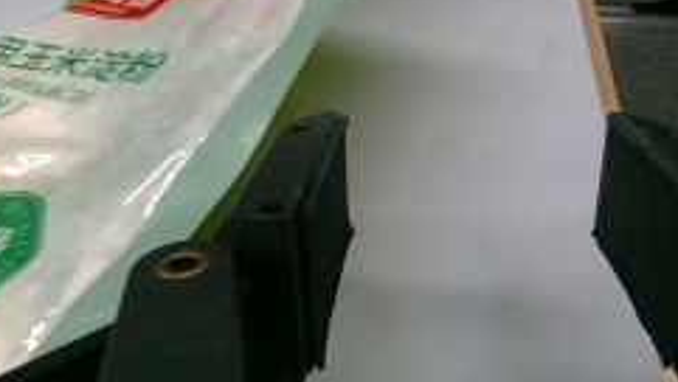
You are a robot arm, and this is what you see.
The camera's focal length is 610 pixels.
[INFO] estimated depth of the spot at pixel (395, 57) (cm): 20.6
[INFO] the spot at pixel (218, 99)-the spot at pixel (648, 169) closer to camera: spot at pixel (648, 169)
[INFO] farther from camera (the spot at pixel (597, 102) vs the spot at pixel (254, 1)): spot at pixel (597, 102)
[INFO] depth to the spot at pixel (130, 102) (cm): 13.5
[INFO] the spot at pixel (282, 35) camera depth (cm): 12.4
